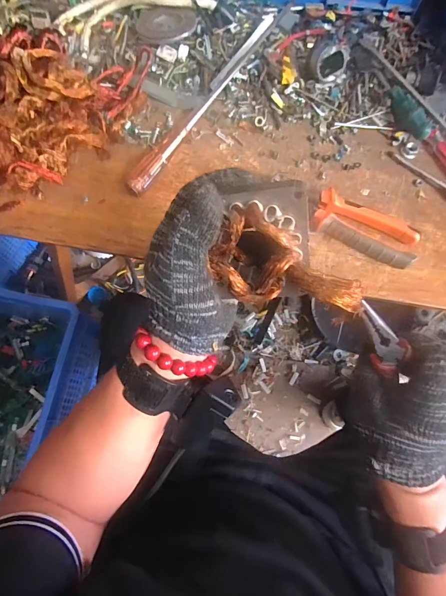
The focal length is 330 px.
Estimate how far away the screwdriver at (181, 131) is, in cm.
46.3
